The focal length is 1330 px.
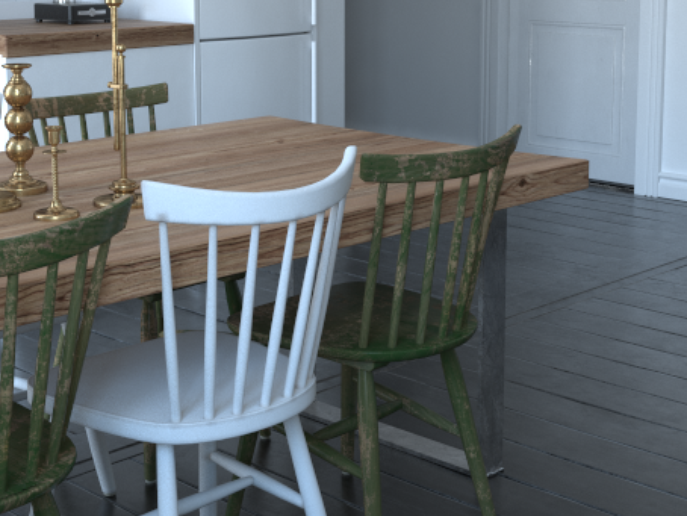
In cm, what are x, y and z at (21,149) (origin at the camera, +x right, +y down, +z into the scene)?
(-61, -21, 252)

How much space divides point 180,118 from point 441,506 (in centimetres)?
230

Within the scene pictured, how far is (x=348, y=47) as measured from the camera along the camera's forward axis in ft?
24.1

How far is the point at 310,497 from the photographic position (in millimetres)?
2394

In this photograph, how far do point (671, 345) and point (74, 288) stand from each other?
2502 millimetres

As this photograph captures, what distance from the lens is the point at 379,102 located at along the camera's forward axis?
23.8ft

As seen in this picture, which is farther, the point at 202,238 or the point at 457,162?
the point at 457,162

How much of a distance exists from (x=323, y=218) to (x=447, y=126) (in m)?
4.88

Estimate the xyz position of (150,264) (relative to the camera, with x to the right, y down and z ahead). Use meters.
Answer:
(-0.29, 0.01, 2.04)

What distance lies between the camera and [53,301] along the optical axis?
1828mm

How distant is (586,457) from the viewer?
3.16 metres

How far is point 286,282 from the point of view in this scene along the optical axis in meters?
2.12

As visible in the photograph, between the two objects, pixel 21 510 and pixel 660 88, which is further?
pixel 660 88

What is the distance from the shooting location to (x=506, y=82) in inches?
263

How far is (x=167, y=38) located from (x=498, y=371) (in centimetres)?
218

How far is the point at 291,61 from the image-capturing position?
16.8ft

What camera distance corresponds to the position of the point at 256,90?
5.00 metres

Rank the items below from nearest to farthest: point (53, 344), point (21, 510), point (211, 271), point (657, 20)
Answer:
point (211, 271) → point (21, 510) → point (53, 344) → point (657, 20)

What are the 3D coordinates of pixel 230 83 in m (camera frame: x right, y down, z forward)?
(-0.42, -0.65, 4.90)

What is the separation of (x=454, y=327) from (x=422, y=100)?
14.9 feet

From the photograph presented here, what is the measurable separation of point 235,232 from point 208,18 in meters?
2.74

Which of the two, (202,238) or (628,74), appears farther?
(628,74)

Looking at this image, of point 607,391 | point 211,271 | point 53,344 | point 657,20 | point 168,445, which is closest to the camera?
point 211,271
